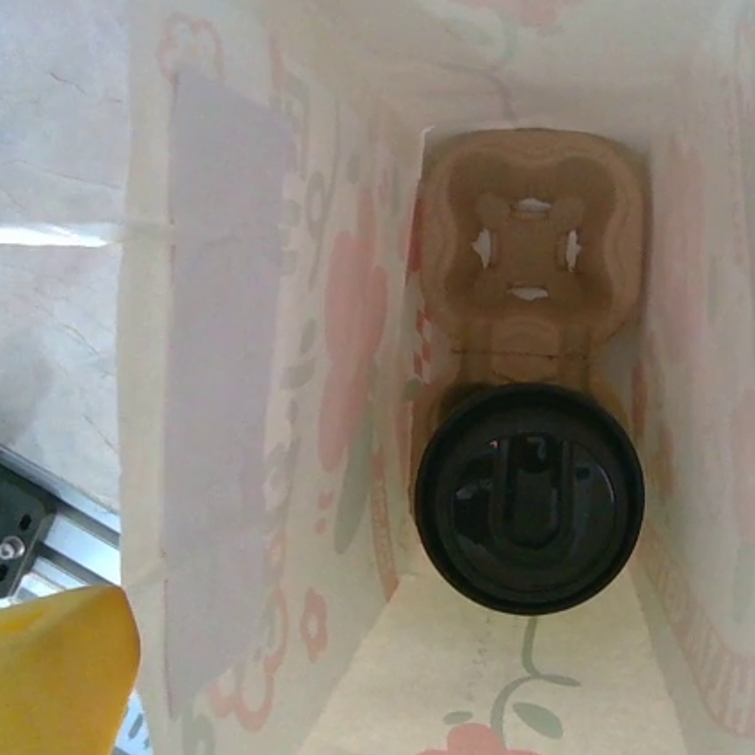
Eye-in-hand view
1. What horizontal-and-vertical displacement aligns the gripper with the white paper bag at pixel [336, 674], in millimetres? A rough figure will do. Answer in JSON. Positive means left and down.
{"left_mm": 44, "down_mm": 119}
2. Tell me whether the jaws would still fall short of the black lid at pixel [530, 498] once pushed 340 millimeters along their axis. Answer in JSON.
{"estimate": false}
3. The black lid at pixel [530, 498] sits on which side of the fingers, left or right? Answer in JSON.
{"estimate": "right"}
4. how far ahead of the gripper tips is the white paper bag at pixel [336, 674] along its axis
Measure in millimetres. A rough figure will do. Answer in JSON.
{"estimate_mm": 89}
